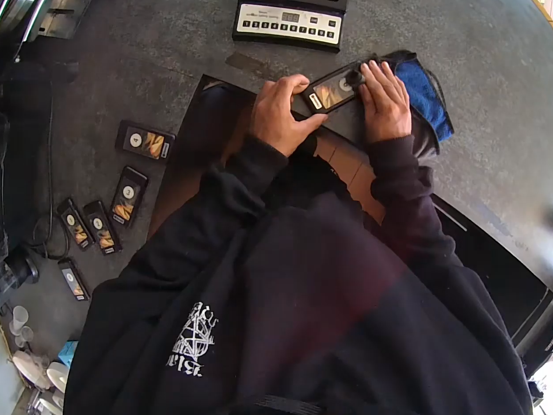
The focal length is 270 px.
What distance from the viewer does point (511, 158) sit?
0.379 m

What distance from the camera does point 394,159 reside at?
1.049 feet

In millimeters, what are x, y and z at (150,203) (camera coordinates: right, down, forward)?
(-202, -10, 403)

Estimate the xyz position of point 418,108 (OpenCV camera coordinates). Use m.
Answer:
(0.209, -0.152, 0.347)

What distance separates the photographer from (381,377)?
0.485 ft

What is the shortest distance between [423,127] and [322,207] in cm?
20.5

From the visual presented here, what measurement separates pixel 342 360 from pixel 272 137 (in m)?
0.254

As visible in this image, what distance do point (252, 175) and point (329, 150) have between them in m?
0.915

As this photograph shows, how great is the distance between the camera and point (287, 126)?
32.2cm

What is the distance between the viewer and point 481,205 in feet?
1.360

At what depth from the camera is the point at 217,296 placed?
240mm

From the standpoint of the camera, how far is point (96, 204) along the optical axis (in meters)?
0.393

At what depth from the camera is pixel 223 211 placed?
0.332m

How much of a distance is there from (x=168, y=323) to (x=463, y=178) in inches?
19.42

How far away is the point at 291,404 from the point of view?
116mm

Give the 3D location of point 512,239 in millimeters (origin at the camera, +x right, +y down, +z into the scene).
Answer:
(539, 61, 444)

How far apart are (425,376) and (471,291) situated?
148mm
